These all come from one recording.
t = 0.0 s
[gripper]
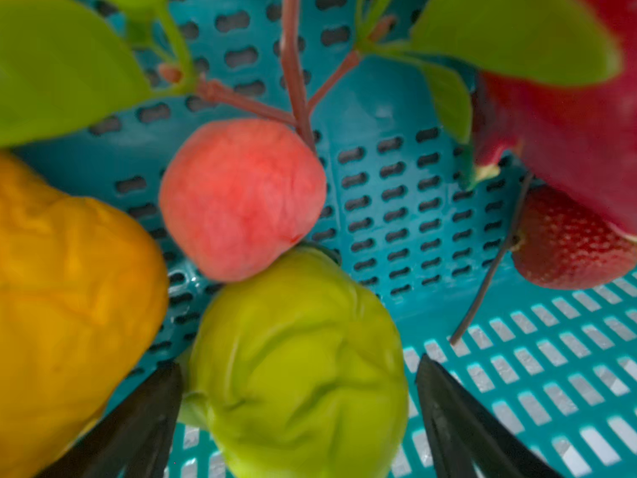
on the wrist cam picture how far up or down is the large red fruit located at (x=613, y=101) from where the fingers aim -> up by 8.2 cm
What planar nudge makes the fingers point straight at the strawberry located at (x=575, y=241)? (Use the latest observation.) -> right by 9.5 cm, up by 3.6 cm
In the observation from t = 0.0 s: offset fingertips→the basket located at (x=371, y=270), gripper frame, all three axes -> right by 3.3 cm, up by 1.2 cm, forward by 3.8 cm
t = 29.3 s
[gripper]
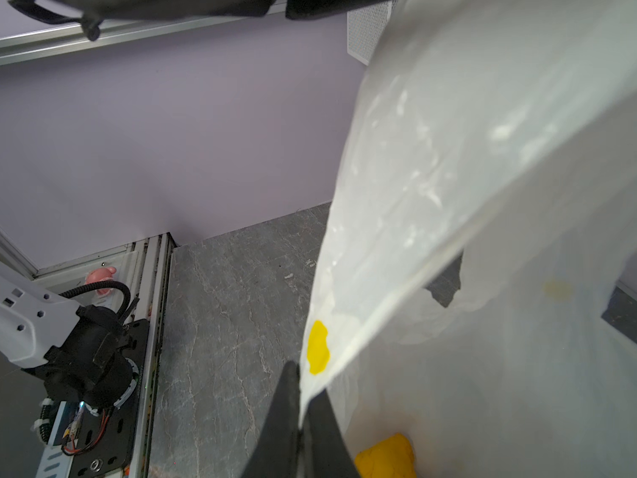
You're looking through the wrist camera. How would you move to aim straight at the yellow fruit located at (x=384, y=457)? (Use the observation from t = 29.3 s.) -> right by 9.6 cm, down by 27.7 cm
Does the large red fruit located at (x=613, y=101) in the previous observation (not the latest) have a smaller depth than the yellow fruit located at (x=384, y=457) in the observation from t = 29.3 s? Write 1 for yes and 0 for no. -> 1
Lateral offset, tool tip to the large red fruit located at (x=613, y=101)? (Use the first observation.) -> right by 5.2 cm
